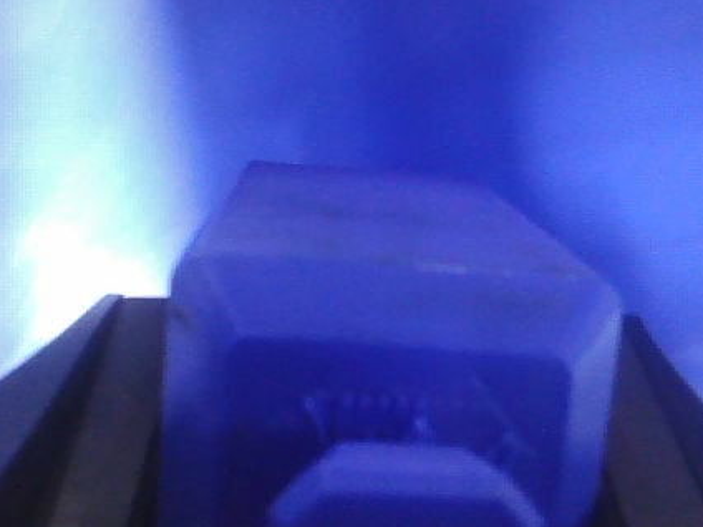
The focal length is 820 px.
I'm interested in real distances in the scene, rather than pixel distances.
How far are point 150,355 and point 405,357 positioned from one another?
3.4cm

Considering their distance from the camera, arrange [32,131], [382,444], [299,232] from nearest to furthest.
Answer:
[382,444], [299,232], [32,131]

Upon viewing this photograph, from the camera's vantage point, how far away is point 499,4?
228 millimetres

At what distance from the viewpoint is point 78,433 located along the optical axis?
3.37 inches

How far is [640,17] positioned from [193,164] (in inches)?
5.24

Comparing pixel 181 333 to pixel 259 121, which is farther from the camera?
pixel 259 121

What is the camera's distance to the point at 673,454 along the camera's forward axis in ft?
0.282

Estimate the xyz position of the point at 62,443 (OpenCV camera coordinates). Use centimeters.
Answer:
(-2.8, 1.8, 8.3)

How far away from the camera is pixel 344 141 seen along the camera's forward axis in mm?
221

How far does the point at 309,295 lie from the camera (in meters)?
0.083

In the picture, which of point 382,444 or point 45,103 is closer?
point 382,444

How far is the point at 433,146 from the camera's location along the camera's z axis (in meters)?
0.222

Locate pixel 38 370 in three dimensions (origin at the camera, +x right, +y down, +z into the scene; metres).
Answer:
(-0.034, 0.012, 0.091)

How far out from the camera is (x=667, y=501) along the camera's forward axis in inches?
3.13

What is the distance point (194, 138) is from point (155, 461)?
143mm

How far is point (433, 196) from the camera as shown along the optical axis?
143 millimetres

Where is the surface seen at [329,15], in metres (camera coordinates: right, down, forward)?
(-0.006, -0.070, 0.225)

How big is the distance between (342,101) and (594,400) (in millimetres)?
153

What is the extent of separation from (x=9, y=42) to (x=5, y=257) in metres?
0.059

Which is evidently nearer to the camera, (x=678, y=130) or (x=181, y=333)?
(x=181, y=333)

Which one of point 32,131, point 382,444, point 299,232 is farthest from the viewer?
point 32,131

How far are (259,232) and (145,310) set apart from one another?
2.1 centimetres

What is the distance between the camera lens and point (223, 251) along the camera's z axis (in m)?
0.087
